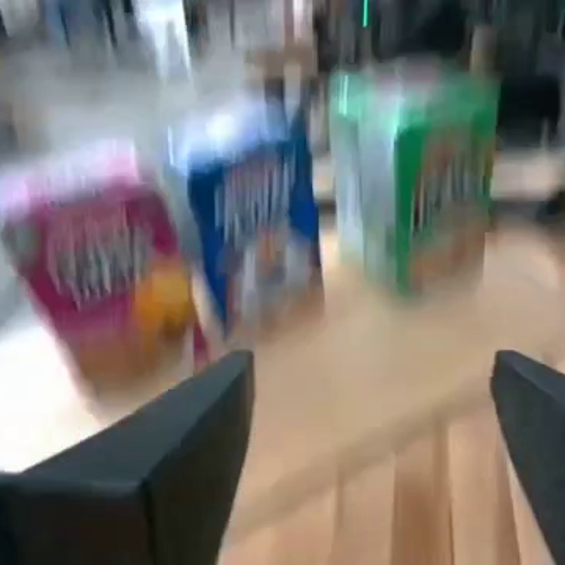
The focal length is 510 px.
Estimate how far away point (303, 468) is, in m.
0.250
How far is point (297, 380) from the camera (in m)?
0.298
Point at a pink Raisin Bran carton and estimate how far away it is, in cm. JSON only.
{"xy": [85, 220], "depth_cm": 23.3}
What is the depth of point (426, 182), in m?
0.300
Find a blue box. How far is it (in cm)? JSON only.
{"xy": [239, 154], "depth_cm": 25.8}
